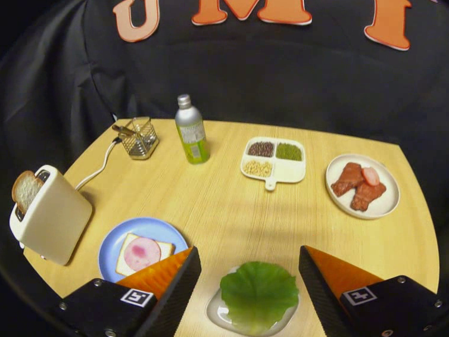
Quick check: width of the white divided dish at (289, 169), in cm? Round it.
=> I'd put it at 16 cm.
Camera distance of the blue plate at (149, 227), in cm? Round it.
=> Roughly 35 cm.
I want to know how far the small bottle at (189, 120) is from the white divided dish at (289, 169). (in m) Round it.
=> Approximately 0.27 m.
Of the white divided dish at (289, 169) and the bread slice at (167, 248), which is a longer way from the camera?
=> the white divided dish
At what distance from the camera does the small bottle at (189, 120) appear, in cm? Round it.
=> Depth: 40 cm.
